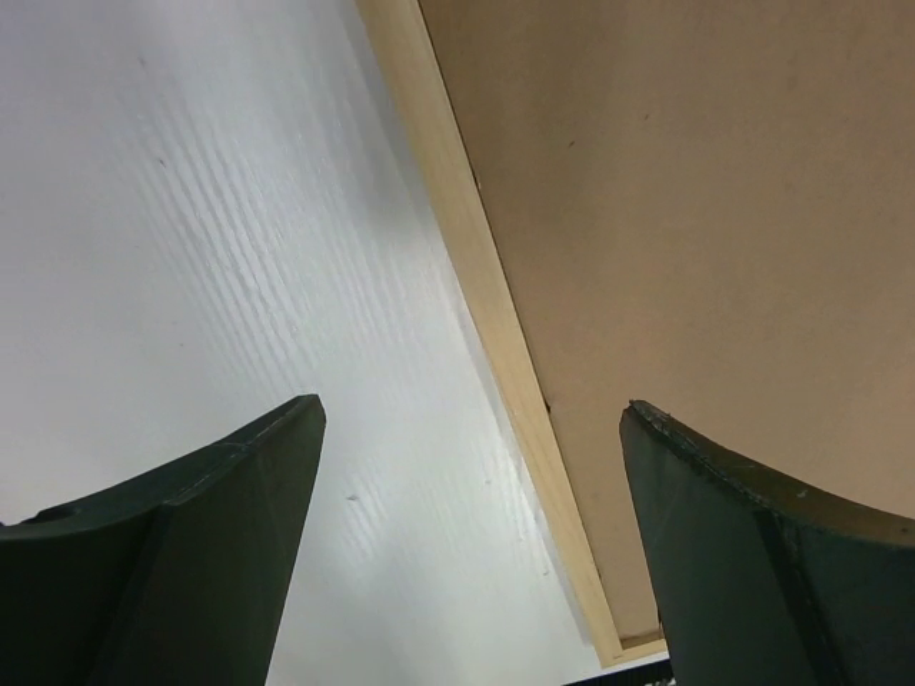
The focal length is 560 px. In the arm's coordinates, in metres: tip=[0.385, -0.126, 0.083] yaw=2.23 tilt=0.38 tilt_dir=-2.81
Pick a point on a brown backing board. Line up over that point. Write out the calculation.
Brown backing board: at (694, 165)
Going straight down, the gripper lands at: (447, 310)
Gap right in the image ≈ 0.084 m
Gap up in the image ≈ 0.050 m
Image right, in the arm's axes = (cos(yaw), sin(yaw)) = (cos(2.23), sin(2.23)) = (-0.612, 0.790)
Image up, in the arm's axes = (-sin(yaw), cos(yaw)) = (-0.790, -0.612)
Move = gap right * image right + gap up * image up = 0.084 * (-0.612, 0.790) + 0.050 * (-0.790, -0.612) = (-0.091, 0.036) m
New position = tip + move = (0.385, -0.126) + (-0.091, 0.036) = (0.294, -0.090) m
Distance to move = sqrt((-0.091)^2 + 0.036^2) = 0.098 m
Lined up before moving (within 0.02 m)? 0.098 >= 0.02, so no
